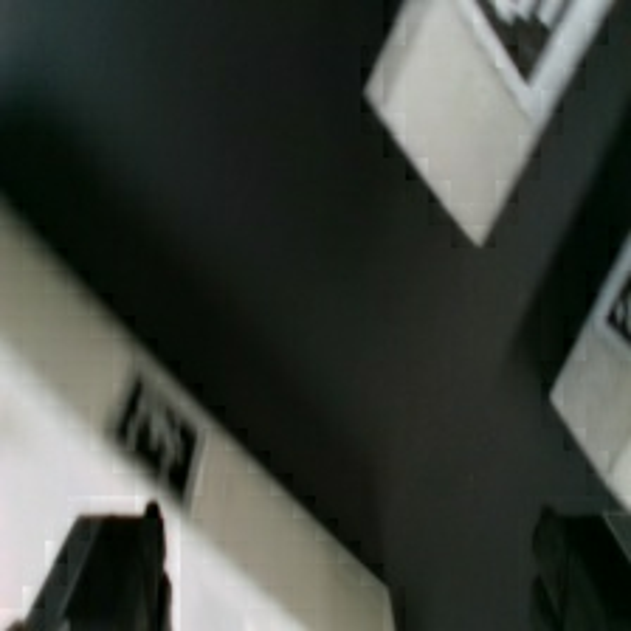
In this picture, how far from the camera is the spot at pixel <545, 454>?
(A) 15.3 centimeters
(B) 64.0 centimeters
(C) 31.3 centimeters
(A)

I want to know how far the spot at pixel <238, 590> is from the camera.
(A) 6.1 centimeters
(B) 1.6 centimeters
(C) 11.9 centimeters
(D) 3.2 centimeters
(C)

Checking: how far is the spot at pixel <119, 325> from my camera right now?
(A) 13.7 centimeters
(B) 6.5 centimeters
(A)

Which is farther away in this picture, the spot at pixel <395, 395> or the spot at pixel <229, 38>?
(A) the spot at pixel <395, 395>
(B) the spot at pixel <229, 38>
(A)

What's the range from the camera to the spot at pixel <570, 111>?
(A) 3.2 centimeters
(B) 6.5 centimeters
(C) 1.6 centimeters
(D) 13.1 centimeters
(D)

Estimate the distance that separates the spot at pixel <229, 254> and the spot at pixel <119, 325>.
(A) 3.6 centimeters
(B) 2.0 centimeters
(A)

How much distance separates the camera from the spot at pixel <229, 254>?
(A) 19.1 centimeters
(B) 13.4 centimeters
(B)

